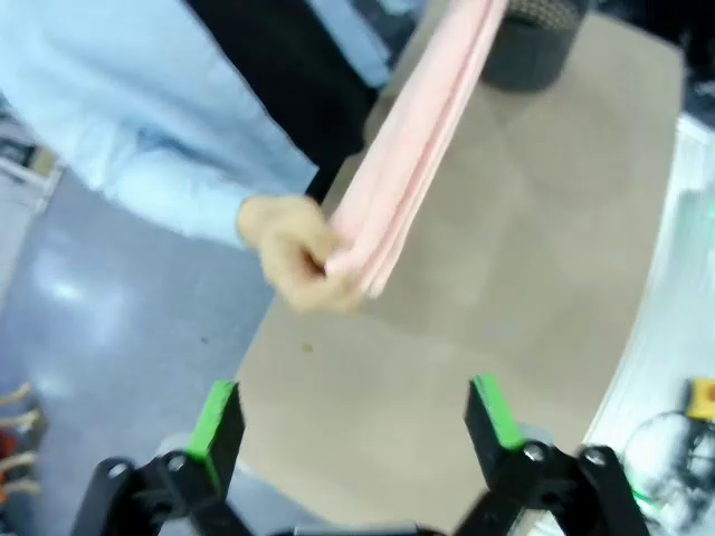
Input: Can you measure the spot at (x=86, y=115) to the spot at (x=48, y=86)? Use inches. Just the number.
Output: 2.8
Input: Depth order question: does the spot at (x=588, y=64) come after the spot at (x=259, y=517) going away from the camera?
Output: No.
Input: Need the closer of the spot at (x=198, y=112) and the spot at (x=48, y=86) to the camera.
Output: spot at (x=48, y=86)
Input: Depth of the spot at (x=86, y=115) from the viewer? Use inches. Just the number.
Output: 16.4
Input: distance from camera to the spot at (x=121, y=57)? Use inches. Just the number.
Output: 14.7
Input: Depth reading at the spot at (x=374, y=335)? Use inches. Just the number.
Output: 26.3
